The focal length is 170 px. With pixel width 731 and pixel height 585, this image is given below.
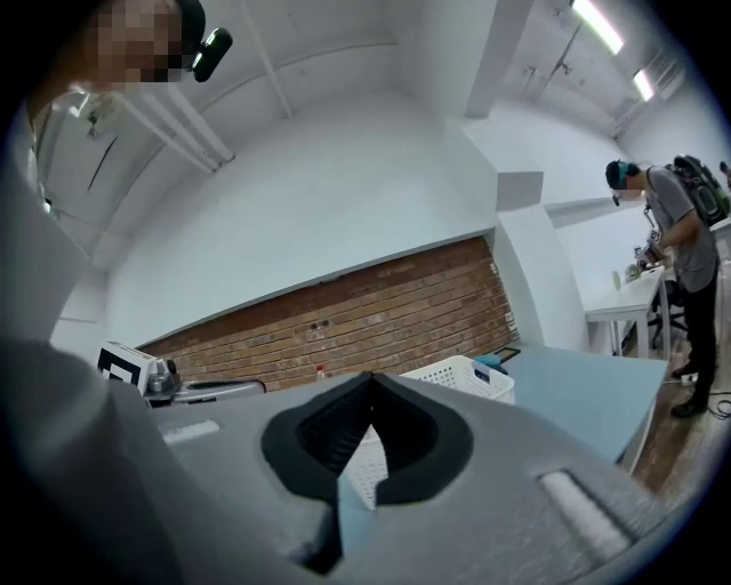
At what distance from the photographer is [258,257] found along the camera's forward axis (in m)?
0.901

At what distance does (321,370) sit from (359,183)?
1.066 meters

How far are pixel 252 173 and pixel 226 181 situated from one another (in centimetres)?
29.5

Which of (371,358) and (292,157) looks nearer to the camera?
(371,358)

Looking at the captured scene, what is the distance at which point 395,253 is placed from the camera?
0.836m

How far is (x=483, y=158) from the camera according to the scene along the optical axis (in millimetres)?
675

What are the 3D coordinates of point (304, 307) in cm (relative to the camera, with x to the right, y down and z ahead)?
(-37.7, 11.3, 97.0)

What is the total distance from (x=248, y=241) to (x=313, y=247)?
1.515 feet

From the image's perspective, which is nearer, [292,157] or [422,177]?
[422,177]

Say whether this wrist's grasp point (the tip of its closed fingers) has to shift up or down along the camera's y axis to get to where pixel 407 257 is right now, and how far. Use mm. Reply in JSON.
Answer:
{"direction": "up", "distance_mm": 230}

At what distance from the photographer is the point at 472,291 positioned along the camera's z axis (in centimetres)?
90.5

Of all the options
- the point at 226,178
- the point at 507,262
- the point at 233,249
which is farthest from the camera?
the point at 226,178

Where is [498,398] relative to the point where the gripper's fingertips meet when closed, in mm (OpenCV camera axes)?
(223, 130, 113)

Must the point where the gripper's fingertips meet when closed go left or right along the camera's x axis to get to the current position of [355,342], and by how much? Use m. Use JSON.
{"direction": "left", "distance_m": 0.065}

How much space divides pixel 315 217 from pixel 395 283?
1.908ft

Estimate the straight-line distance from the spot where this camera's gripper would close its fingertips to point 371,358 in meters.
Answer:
0.853

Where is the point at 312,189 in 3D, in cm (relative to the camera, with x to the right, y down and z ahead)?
(-34.4, -60.6, 94.0)

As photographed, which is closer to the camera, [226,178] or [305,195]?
[305,195]

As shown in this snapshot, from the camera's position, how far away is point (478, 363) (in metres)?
0.371

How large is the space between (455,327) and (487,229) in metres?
0.575

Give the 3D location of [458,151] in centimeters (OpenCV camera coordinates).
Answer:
(54.7, -83.9, 82.2)

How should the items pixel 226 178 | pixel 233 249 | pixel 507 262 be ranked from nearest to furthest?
pixel 507 262, pixel 233 249, pixel 226 178

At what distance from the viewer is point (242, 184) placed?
1019 millimetres

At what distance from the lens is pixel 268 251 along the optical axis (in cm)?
89.9

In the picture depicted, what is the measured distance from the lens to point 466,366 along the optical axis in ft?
1.355

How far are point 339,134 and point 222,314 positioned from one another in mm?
1505

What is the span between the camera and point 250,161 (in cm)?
105.6
